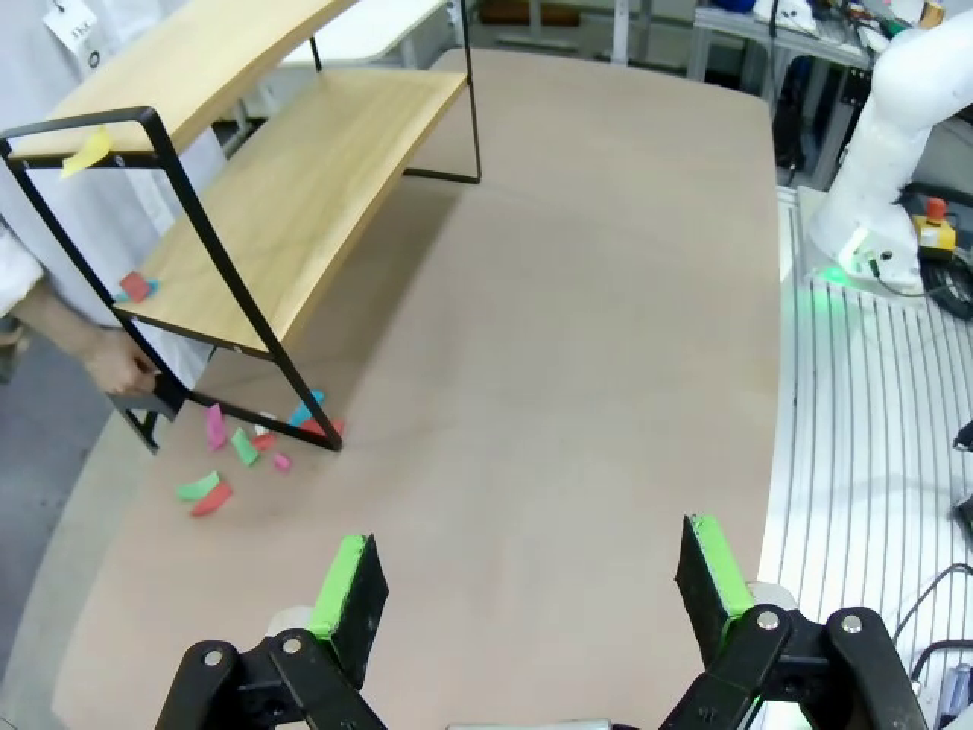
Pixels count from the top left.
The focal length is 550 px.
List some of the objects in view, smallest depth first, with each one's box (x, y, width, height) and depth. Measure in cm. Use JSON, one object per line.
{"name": "yellow paper scrap", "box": [61, 126, 50, 53], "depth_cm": 22.4}
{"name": "red paper scrap", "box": [120, 271, 32, 32], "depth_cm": 41.0}
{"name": "wooden two-tier shelf", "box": [0, 0, 482, 450], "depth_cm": 42.3}
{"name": "red paper scrap", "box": [190, 481, 43, 36], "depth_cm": 47.9}
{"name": "green paper scrap", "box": [178, 471, 42, 31], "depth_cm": 48.3}
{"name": "green paper scrap", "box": [231, 427, 29, 40], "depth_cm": 50.7}
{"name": "pink paper scrap", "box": [207, 405, 20, 47], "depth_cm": 52.0}

